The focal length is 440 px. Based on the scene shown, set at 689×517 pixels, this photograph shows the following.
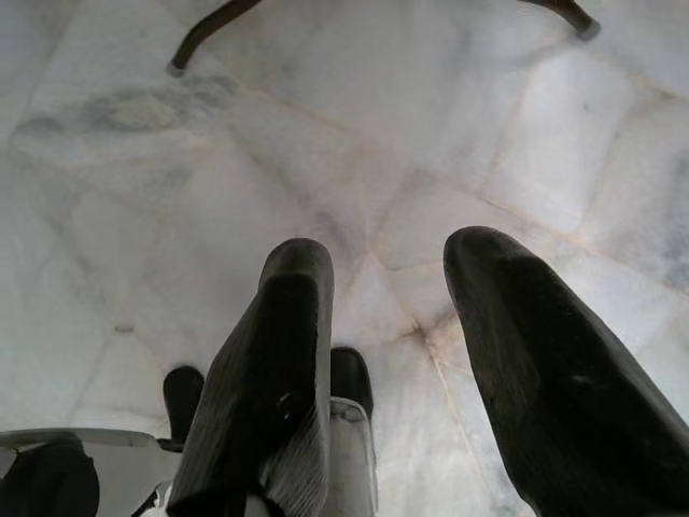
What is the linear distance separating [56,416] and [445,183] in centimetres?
70.0

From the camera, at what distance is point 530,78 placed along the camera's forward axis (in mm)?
636

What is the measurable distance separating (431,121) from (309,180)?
0.202 metres

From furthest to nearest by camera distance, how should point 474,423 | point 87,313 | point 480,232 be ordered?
point 87,313 → point 474,423 → point 480,232

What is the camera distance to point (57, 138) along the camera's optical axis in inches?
27.87

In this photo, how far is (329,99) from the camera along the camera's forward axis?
66.0 centimetres

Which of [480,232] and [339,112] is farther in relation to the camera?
[339,112]

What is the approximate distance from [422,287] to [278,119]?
0.337 meters

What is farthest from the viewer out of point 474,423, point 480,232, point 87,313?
point 87,313

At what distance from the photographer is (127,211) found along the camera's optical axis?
68.4 cm

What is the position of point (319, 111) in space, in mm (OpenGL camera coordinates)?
(-40, 222, -661)

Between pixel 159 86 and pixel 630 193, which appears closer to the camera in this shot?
pixel 630 193

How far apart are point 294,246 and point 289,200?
0.573m

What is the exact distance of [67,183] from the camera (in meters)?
0.699

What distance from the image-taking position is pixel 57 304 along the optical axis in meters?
0.688

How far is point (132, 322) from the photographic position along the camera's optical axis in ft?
2.205

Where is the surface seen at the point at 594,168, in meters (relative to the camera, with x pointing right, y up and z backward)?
(0.361, 0.128, -0.624)

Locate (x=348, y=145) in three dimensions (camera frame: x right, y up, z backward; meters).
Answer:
(0.004, 0.167, -0.655)

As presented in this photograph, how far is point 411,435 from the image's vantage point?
0.622 metres

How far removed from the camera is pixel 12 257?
701mm

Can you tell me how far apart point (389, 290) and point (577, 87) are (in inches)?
15.93

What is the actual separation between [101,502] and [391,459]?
405mm
